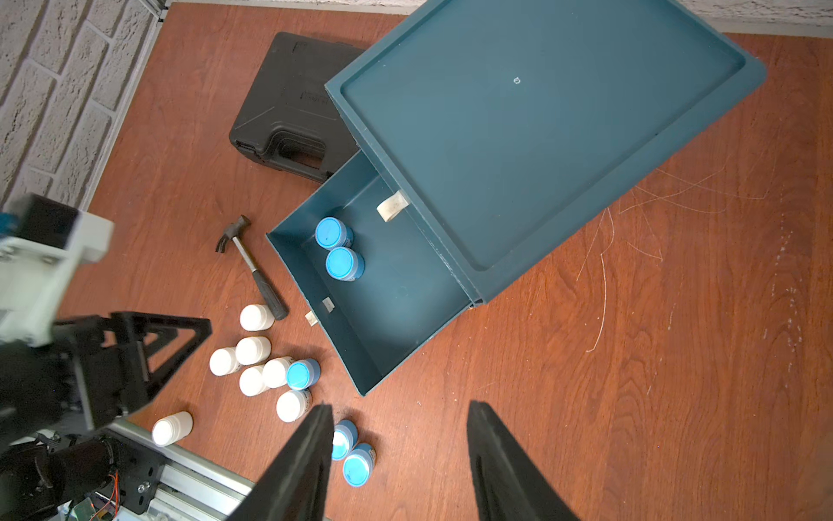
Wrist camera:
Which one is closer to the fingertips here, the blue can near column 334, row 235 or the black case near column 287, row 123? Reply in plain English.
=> The blue can is the closer one.
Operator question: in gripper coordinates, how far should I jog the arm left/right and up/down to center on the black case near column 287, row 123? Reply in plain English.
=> Move the gripper 16.6 cm to the left and 6.1 cm up.
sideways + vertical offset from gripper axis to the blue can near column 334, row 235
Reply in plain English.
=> To line the gripper up with the blue can near column 334, row 235 in its own frame, it should move 8.3 cm to the left and 4.0 cm down.
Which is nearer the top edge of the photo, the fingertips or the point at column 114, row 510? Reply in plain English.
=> The fingertips are nearer the top of the photo than the point at column 114, row 510.
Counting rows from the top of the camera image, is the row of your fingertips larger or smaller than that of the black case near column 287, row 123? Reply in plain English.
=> The row number is larger for the fingertips.
